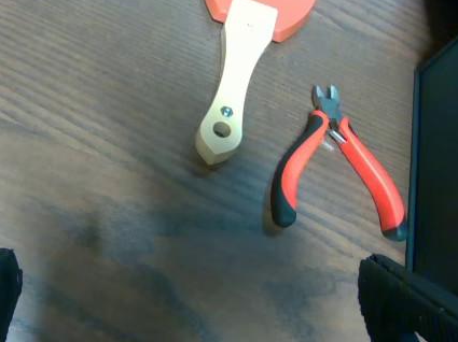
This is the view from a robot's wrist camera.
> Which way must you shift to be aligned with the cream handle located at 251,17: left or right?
right
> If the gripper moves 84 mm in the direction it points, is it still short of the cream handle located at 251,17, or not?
yes
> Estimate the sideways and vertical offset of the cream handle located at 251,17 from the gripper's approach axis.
right 42 mm, up 48 mm
